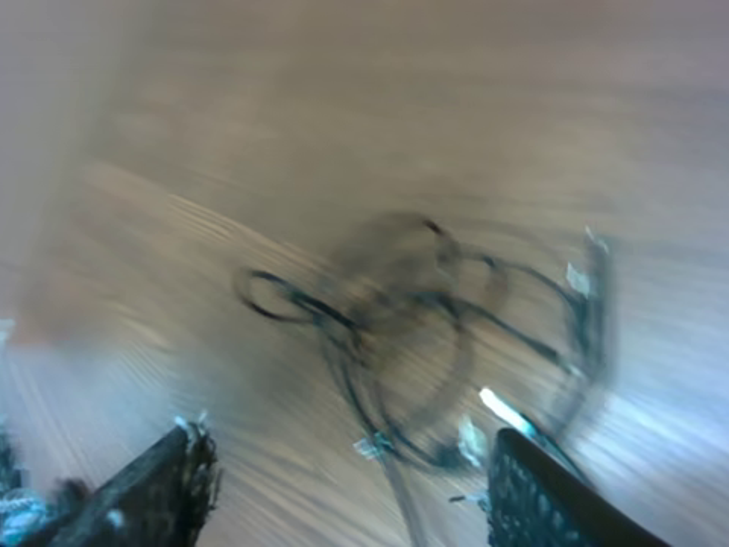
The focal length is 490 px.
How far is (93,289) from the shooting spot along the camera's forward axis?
70.6 centimetres

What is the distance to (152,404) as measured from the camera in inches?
21.80

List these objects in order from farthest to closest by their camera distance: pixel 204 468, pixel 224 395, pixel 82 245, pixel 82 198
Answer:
1. pixel 82 198
2. pixel 82 245
3. pixel 224 395
4. pixel 204 468

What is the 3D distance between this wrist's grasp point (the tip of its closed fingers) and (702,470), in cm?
27.2

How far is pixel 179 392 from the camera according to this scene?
1.750ft

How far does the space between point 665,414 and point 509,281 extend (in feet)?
0.423

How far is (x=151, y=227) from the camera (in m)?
0.669

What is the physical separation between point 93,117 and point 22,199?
0.184 metres

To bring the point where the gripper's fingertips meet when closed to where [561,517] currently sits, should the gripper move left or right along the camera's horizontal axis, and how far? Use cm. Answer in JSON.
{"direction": "right", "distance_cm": 2.7}

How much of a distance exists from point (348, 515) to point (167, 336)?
12.29 inches

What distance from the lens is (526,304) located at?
356mm

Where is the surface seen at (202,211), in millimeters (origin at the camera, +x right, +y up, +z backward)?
(-202, 77, -611)

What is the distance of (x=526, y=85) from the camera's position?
41.0cm

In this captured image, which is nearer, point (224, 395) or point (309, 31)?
point (224, 395)

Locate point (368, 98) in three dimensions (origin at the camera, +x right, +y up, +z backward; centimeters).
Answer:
(0.4, 18.2, -51.0)

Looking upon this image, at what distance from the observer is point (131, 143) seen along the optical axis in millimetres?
777

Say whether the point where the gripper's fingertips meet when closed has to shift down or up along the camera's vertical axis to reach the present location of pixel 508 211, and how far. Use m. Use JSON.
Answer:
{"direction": "up", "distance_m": 0.082}

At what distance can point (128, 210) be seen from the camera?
71.8cm

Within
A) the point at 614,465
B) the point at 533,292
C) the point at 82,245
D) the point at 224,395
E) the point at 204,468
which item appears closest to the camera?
the point at 204,468

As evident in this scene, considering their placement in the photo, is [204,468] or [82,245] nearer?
[204,468]

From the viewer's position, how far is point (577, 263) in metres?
0.345

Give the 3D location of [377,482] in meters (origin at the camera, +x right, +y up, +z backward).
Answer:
(0.010, -0.160, -0.378)

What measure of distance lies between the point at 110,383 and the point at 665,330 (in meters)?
0.599

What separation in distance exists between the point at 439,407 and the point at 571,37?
0.315 metres

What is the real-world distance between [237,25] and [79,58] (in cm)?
31.3

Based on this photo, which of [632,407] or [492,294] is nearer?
[632,407]

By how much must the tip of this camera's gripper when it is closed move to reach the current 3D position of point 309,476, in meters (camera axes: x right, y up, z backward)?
(-0.045, -0.136, -0.318)
